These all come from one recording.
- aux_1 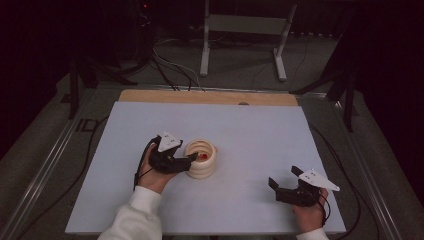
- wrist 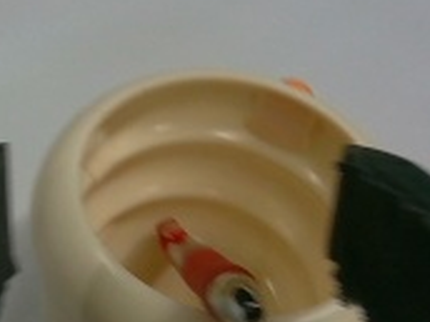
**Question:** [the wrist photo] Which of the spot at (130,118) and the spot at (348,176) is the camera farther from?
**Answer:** The spot at (130,118)

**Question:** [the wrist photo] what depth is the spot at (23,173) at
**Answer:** Approx. 252 millimeters

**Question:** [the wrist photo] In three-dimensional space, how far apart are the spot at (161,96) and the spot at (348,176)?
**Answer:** Approx. 81 millimeters

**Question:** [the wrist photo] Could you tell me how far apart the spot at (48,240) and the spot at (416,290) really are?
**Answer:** Approx. 83 millimeters

